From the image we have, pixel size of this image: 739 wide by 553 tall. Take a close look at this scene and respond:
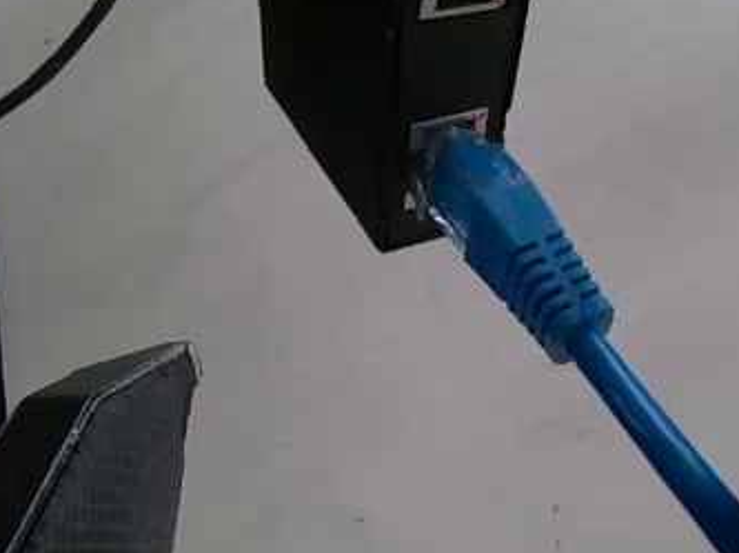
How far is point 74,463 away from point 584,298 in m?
0.063

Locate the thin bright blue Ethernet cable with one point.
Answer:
[611,376]

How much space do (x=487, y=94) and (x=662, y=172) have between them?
14.2 centimetres

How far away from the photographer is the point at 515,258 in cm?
11.1

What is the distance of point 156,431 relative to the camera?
3.58 inches

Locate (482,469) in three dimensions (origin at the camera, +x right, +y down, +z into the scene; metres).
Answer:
(0.029, 0.049, 0.219)

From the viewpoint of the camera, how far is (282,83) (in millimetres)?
160

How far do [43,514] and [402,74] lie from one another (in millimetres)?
79

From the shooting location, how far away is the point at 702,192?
0.244 metres

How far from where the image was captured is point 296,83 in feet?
0.504

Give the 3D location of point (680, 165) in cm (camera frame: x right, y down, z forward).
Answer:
(9.1, -3.2, 25.3)

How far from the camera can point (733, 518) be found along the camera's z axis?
8.1 cm

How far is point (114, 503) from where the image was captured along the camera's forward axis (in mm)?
78

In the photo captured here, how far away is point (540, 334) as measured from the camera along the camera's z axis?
0.108 m
